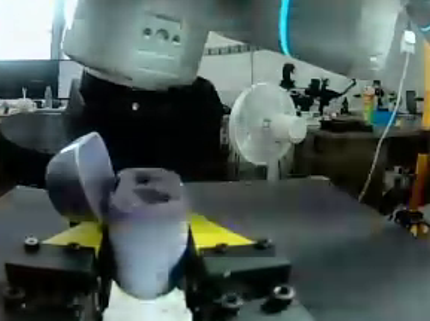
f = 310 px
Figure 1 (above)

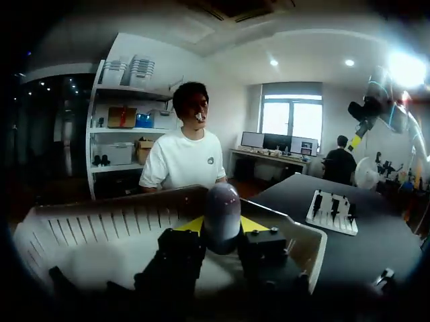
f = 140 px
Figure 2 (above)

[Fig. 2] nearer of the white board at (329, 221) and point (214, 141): the white board at (329, 221)
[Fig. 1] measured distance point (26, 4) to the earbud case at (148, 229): 329.1 cm
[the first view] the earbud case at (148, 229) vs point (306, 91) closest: the earbud case at (148, 229)
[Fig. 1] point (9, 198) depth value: 48.0 cm
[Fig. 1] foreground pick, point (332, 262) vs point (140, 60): point (140, 60)
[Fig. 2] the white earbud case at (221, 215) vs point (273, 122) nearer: the white earbud case at (221, 215)
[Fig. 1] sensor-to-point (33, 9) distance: 241.1 cm
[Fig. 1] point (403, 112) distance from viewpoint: 235.6 cm
